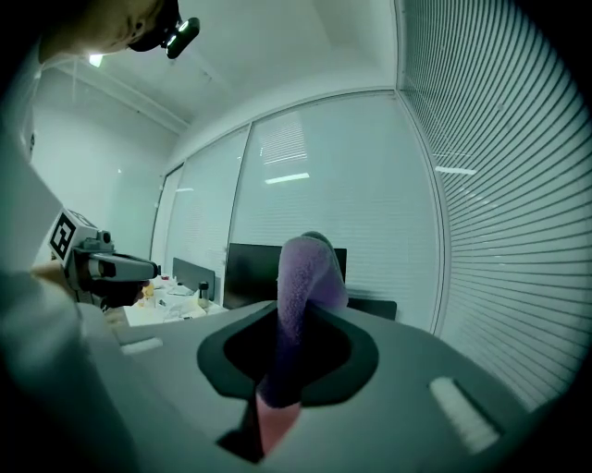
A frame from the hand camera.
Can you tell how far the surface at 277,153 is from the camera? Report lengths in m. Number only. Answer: 0.981
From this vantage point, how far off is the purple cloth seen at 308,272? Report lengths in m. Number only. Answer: 0.100
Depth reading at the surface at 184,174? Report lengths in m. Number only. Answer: 1.634
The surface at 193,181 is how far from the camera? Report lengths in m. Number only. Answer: 1.447
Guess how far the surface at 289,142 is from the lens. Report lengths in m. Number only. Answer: 0.960
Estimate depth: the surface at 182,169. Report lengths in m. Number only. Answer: 1.676
